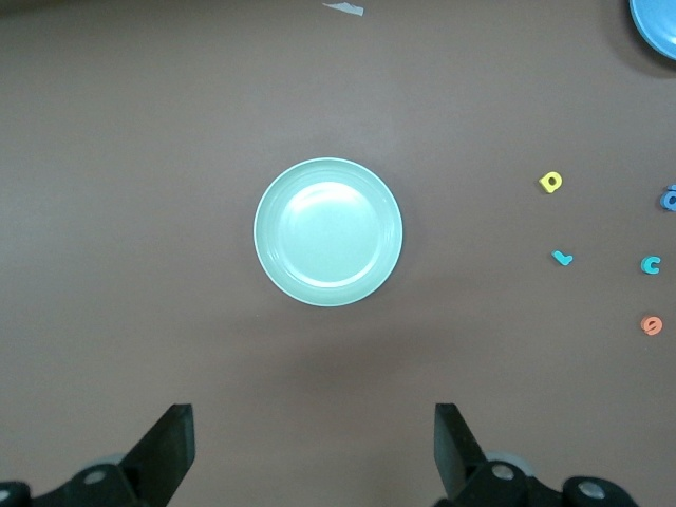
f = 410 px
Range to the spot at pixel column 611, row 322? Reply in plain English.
The depth is 58.0 centimeters.
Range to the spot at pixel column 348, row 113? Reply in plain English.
The depth is 55.1 centimeters.
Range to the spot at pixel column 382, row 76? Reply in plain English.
The depth is 54.5 centimeters.
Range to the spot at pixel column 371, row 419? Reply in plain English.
The depth is 59.6 centimeters.
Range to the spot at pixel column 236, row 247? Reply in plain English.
The depth is 57.2 centimeters.
